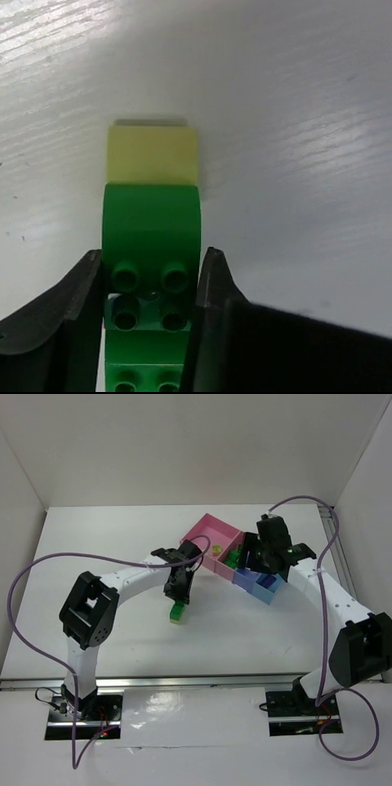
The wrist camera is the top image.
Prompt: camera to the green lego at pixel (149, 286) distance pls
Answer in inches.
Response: 5.3 in.

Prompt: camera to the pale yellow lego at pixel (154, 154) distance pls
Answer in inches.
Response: 5.6 in.

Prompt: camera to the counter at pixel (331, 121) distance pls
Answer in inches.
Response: 6.0 in.

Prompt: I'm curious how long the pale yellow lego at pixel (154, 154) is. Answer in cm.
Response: 3.2 cm.

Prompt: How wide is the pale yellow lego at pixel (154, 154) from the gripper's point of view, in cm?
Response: 2.2 cm.

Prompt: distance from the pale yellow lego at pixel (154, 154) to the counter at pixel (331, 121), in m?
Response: 0.069 m.

